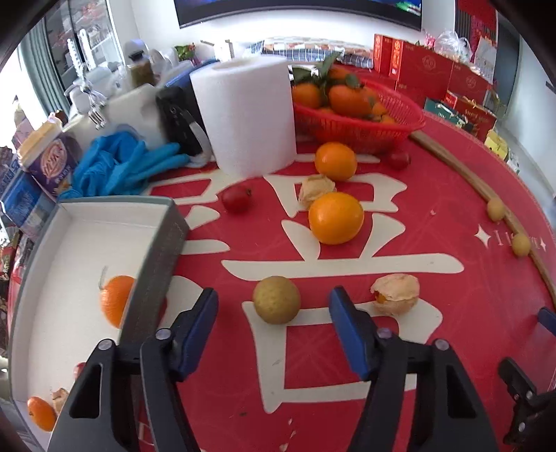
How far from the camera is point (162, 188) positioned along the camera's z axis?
19.7cm

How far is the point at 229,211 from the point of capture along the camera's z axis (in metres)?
0.164

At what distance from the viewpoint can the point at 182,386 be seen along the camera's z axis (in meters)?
0.099

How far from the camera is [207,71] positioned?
12.1 centimetres

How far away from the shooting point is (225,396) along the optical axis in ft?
0.315

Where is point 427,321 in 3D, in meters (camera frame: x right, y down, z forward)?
(0.102, 0.055, 0.106)

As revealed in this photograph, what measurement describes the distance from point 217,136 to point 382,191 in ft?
0.492

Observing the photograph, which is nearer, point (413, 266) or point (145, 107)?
point (413, 266)

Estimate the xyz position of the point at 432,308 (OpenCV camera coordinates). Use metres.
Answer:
(0.108, 0.048, 0.110)

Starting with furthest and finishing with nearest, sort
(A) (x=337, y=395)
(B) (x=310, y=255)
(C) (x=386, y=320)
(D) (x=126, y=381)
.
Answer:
(B) (x=310, y=255), (C) (x=386, y=320), (A) (x=337, y=395), (D) (x=126, y=381)

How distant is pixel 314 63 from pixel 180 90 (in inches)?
53.55

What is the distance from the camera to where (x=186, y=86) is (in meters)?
0.159

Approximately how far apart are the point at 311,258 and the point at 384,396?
10.2 centimetres

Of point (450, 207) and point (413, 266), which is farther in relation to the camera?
point (450, 207)

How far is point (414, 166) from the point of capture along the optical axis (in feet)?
0.613

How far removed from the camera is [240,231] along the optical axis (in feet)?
0.517

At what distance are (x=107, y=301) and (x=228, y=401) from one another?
9.3cm
